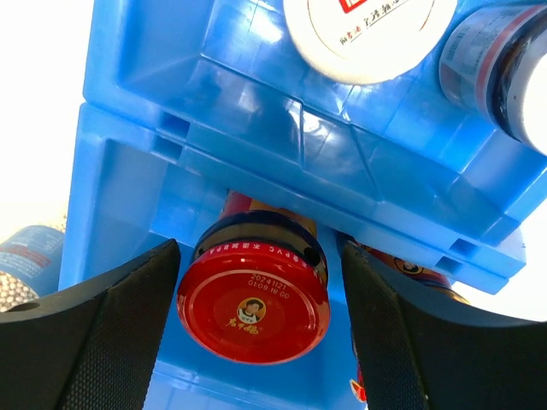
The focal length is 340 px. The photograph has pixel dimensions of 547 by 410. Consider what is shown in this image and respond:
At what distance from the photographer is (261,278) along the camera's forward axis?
0.130 meters

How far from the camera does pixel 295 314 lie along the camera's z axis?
0.454ft

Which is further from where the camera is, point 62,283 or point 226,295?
point 62,283

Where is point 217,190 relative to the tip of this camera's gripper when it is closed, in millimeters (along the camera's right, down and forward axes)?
(-38, -32, 117)

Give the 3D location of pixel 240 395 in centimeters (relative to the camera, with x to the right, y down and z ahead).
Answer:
(-2.1, 12.0, 21.5)

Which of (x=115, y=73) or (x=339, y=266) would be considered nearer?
(x=115, y=73)

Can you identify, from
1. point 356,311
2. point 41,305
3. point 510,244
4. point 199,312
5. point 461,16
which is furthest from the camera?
point 461,16

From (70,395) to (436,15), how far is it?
0.511 ft

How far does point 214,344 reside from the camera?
152 mm

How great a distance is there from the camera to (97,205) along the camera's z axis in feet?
0.505

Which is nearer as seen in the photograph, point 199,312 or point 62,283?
point 199,312

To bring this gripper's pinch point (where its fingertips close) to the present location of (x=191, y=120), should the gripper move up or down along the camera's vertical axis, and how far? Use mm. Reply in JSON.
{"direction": "up", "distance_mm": 51}

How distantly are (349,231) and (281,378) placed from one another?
13.7 centimetres

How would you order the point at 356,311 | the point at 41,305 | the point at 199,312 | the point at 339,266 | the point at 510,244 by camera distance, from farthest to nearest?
the point at 339,266 → the point at 510,244 → the point at 199,312 → the point at 356,311 → the point at 41,305

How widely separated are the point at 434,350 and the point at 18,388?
0.253ft

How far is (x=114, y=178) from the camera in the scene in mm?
160

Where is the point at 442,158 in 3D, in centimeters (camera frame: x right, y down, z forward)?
(12.2, -3.7, 24.0)

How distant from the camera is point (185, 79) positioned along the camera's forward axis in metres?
0.165

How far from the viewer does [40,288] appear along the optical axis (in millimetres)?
218

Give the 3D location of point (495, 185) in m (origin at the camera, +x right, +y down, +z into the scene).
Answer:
(0.144, -0.016, 0.215)

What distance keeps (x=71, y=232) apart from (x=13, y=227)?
0.658 feet

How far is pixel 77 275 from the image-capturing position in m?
0.174

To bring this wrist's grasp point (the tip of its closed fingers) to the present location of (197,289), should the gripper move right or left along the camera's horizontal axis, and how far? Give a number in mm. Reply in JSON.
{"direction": "left", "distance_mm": 25}

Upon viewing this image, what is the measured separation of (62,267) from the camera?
0.172m

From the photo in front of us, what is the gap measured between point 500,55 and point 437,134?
0.088 meters

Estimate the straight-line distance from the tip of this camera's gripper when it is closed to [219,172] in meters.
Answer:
0.037

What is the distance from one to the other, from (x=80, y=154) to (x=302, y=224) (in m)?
0.100
